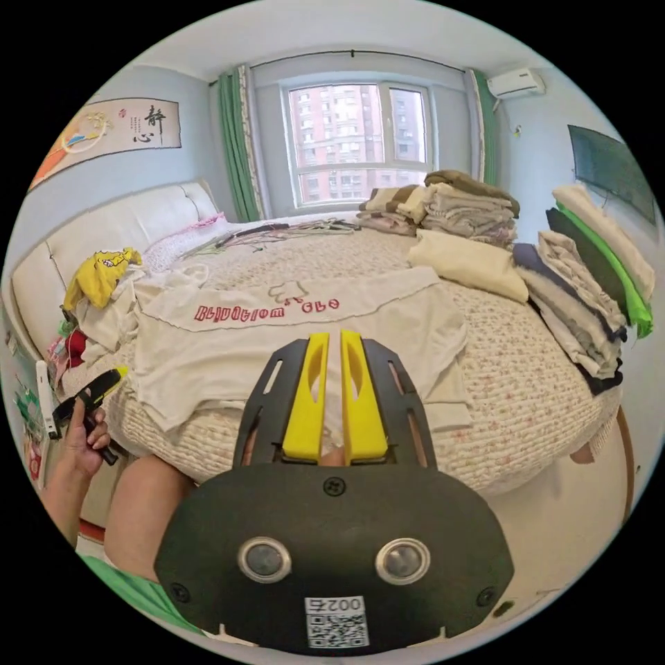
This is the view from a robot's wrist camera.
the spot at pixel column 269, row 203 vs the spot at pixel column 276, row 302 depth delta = 71.2 inches.
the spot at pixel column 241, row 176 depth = 73.4 inches.
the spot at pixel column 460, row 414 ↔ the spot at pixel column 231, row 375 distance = 14.0 inches.
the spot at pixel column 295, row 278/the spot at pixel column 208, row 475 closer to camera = The spot at pixel column 208, row 475.
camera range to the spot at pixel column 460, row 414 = 8.6 inches.
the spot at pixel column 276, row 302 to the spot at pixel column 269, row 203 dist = 105.1 inches.
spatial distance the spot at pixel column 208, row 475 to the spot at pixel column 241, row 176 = 119.7 inches.
